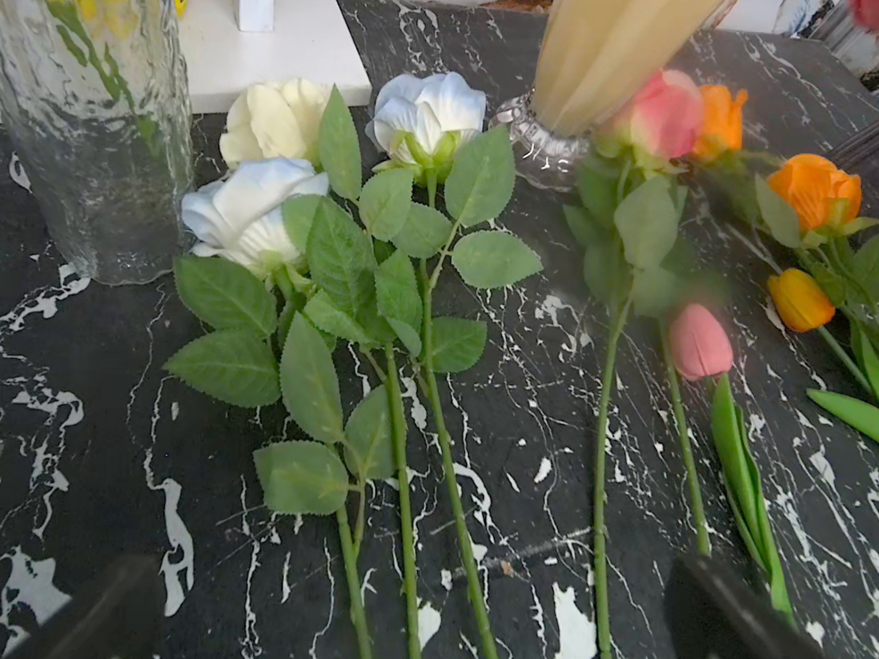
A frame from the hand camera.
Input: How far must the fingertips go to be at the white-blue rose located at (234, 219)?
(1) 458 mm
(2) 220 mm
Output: 2
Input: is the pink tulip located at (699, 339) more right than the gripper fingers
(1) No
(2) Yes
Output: 2
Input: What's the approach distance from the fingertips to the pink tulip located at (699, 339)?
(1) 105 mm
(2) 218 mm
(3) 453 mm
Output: 2
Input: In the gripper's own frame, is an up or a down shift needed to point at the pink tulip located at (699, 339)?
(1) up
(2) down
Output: 2
